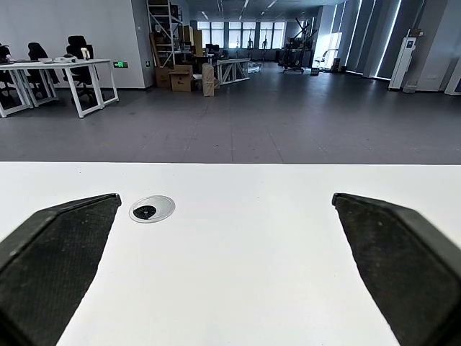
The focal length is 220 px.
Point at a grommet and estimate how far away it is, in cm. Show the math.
Pixel: (152, 209)
Endpoints: (129, 212), (174, 205)
Span in the image = √((174 - 129)² + (212 - 205)²) = 46 px
Physical span ≈ 5.9 cm
Depth = focal length · physical span / span in the image = 220 · 5.9 / 46 = 28.2 cm
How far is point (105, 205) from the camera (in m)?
0.089
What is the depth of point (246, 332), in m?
0.172
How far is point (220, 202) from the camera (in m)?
0.313
